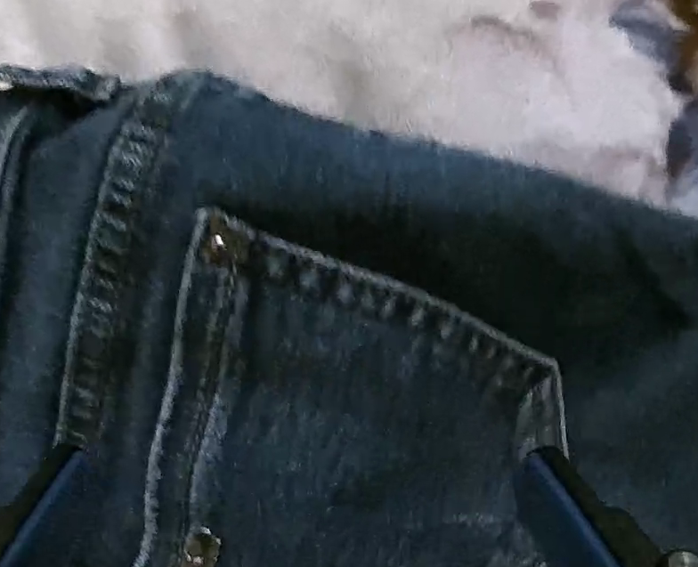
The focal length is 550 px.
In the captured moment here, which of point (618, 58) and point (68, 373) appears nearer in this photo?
point (68, 373)

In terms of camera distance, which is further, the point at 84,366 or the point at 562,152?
the point at 562,152

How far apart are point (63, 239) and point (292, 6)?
6.50 inches

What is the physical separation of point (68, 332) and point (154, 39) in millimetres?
160

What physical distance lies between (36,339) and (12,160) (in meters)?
0.074

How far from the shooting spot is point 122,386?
7.56 inches

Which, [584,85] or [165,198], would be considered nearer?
[165,198]

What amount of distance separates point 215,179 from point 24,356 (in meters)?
0.105

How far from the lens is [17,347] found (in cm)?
18.8

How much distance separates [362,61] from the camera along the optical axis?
257 millimetres

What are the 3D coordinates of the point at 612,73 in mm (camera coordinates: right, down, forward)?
(147, -115, 261)

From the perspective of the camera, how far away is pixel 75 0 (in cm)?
25.1

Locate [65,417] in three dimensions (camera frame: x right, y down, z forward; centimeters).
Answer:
(-11.1, 5.3, 19.0)

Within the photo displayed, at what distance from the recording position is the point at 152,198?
0.187 metres

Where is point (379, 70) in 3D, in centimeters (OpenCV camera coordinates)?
(1.7, -10.5, 25.7)

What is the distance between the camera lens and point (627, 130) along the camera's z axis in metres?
0.260

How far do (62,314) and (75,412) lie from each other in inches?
1.54

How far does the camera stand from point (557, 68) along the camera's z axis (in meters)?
0.260

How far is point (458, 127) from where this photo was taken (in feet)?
0.843

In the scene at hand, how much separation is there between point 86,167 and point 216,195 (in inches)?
2.13

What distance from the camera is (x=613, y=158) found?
25.9 centimetres
